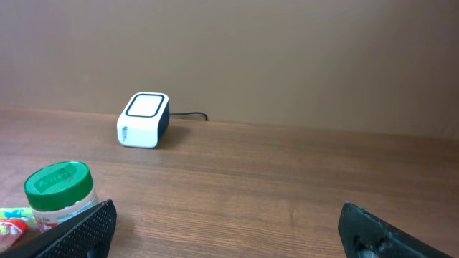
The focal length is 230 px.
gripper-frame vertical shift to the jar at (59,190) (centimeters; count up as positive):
-9.5
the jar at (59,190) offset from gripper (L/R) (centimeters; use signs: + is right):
-18.3
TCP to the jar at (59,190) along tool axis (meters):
0.127
